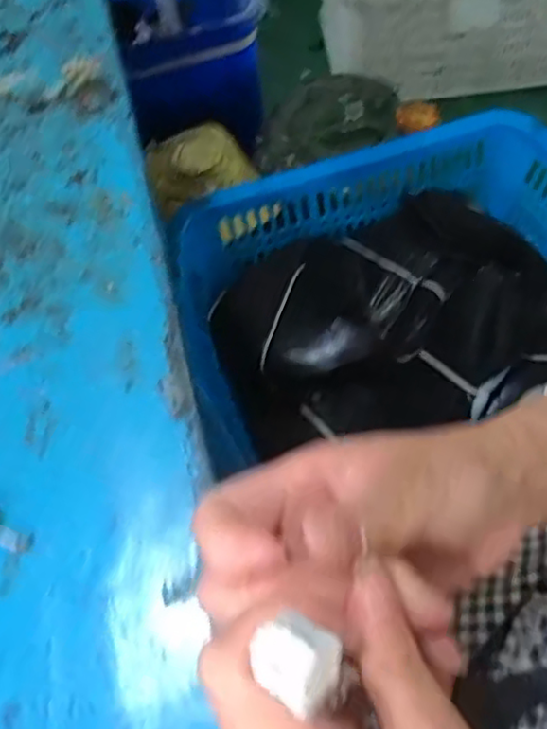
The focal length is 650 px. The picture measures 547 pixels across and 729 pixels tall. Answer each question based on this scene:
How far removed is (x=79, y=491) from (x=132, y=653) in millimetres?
86

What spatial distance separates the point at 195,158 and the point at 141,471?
0.755 metres

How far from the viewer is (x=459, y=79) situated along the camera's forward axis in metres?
1.518

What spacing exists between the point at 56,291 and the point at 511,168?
62.1cm

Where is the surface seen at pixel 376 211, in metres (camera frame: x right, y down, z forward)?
(0.142, -0.211, 0.860)

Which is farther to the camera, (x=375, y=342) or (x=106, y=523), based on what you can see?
(x=375, y=342)

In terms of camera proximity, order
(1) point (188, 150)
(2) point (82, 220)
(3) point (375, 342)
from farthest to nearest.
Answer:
(1) point (188, 150) > (3) point (375, 342) > (2) point (82, 220)

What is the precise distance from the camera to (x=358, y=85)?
1049 mm

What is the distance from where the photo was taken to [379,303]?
75.5cm

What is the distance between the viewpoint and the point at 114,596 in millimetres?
364

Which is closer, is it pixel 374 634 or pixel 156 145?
pixel 374 634

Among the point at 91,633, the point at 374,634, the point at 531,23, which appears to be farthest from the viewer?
the point at 531,23

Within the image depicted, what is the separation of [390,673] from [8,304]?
344 millimetres

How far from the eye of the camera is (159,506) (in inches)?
14.84

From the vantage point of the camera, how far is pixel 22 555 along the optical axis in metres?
0.375

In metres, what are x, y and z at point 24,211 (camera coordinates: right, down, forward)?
(-0.173, -0.111, 0.477)

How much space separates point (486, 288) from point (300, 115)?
526 mm

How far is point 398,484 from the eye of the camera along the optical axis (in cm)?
21.8

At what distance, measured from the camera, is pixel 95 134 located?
501 mm

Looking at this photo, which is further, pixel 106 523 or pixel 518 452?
pixel 106 523

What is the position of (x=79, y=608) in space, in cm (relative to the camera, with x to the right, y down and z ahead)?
(-9.2, 11.6, 36.5)

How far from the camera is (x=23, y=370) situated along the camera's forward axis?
42.1cm

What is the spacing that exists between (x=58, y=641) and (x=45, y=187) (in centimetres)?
29.5
